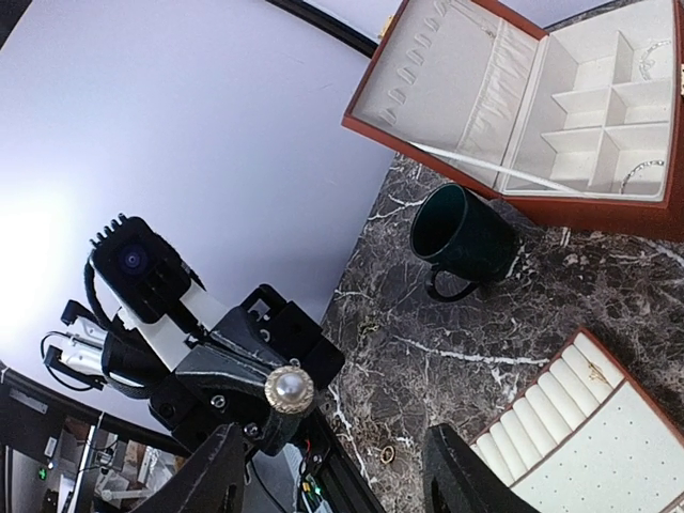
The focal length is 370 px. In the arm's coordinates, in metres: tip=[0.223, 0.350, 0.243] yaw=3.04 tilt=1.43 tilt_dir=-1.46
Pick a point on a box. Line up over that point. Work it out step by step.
Box: at (573, 107)
Spot straight below the gripper: (605, 469)
Error right in the image ≈ 0.161 m (measured parallel to the ground, though from here the point appears left of the landing spot)
Error up in the image ≈ 0.315 m
Image right, in the arm's axes = (cos(yaw), sin(yaw)) = (cos(3.04), sin(3.04)) = (-0.995, 0.101)
Image up, in the arm's axes = (-sin(yaw), cos(yaw)) = (-0.101, -0.995)
Move = error right × image right + error up × image up = 0.161 × (-0.995, 0.101) + 0.315 × (-0.101, -0.995) = (-0.192, -0.297) m
Target = tip + move = (0.223, 0.350) + (-0.192, -0.297) = (0.031, 0.053) m
Distance to move = √((-0.192)² + (-0.297)²) = 0.354 m
Lined up already (within 0.02 m)? 0.354 ≥ 0.02, so no
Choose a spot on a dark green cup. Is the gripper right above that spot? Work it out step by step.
Dark green cup: at (460, 235)
Spot straight below the gripper: (605, 469)
Error right in the image ≈ -0.016 m
Error up in the image ≈ 0.229 m
Image right, in the arm's axes = (cos(yaw), sin(yaw)) = (cos(3.04), sin(3.04)) = (-0.995, 0.101)
Image up, in the arm's axes = (-sin(yaw), cos(yaw)) = (-0.101, -0.995)
Move = error right × image right + error up × image up = -0.016 × (-0.995, 0.101) + 0.229 × (-0.101, -0.995) = (-0.007, -0.229) m
Target = tip + move = (0.223, 0.350) + (-0.007, -0.229) = (0.216, 0.121) m
Distance to move = √((-0.007)² + (-0.229)²) = 0.229 m
Lined up (within 0.02 m)? 0.229 ≥ 0.02, so no
